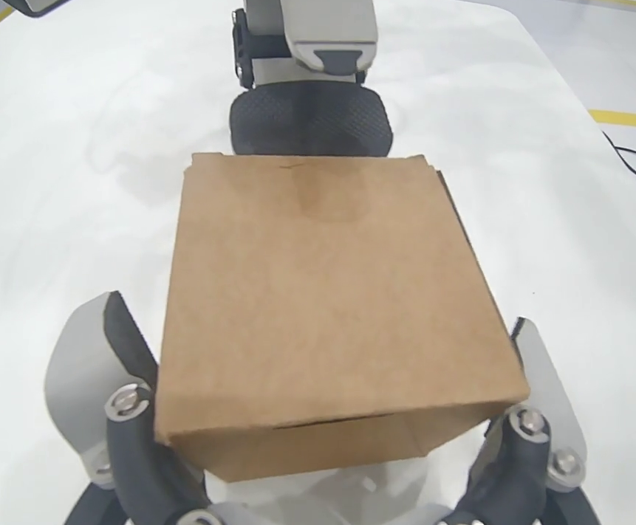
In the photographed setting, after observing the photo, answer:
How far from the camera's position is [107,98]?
292 millimetres

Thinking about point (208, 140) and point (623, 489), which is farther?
point (208, 140)

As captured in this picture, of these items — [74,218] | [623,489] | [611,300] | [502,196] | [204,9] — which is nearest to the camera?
[623,489]

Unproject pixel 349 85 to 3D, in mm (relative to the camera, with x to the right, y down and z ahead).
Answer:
(14, -79, 166)

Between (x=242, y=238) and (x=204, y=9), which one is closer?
(x=242, y=238)

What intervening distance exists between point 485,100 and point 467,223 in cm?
16.6

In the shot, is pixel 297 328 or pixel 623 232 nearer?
pixel 297 328

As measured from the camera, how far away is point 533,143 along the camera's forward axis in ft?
0.932

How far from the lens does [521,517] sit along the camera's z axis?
5.8cm

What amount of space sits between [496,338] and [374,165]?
0.222 ft

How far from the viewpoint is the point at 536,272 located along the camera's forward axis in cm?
19.9

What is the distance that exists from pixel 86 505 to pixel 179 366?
0.122ft

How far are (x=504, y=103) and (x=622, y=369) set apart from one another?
0.253 meters

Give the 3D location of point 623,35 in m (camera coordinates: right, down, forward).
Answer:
(1.756, -1.326, 1.975)

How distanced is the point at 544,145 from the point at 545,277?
0.465 ft

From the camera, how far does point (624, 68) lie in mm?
1701

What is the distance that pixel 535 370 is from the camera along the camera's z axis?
0.090 metres

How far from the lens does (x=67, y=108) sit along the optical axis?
281mm

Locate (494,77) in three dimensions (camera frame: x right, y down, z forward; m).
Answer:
(0.173, -0.181, 0.352)

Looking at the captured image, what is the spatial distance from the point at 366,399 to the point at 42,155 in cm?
28.1

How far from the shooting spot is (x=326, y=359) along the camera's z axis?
0.077 m

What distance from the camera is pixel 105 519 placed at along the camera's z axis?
0.228ft

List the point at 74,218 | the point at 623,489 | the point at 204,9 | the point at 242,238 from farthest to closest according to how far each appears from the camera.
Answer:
the point at 204,9
the point at 74,218
the point at 623,489
the point at 242,238
